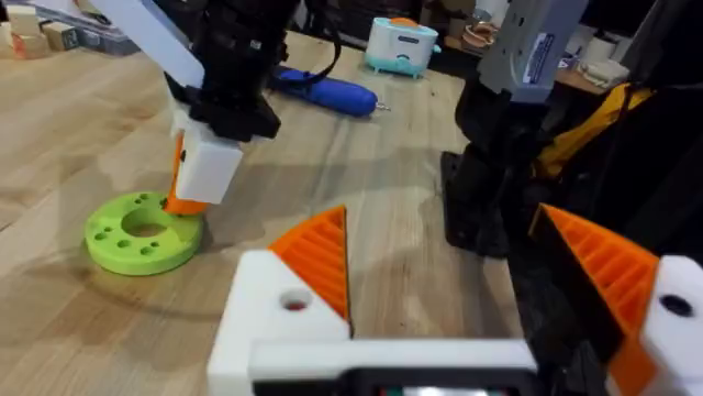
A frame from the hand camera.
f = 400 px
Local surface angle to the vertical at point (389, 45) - 3 degrees
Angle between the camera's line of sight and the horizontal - 36 degrees
